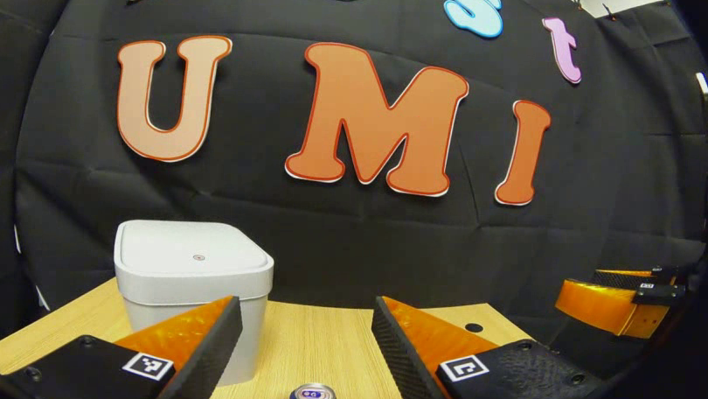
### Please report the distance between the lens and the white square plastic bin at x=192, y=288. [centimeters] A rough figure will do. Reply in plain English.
The depth of the white square plastic bin at x=192, y=288 is 27 cm.

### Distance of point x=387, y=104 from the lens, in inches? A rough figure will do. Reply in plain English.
The distance between the lens and point x=387, y=104 is 21 in.

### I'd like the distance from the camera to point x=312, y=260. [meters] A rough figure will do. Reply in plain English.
The distance from the camera to point x=312, y=260 is 0.64 m.

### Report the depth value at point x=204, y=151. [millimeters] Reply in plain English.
The depth of point x=204, y=151 is 519 mm.

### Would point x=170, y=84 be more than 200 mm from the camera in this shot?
Yes

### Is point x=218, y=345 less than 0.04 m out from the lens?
No

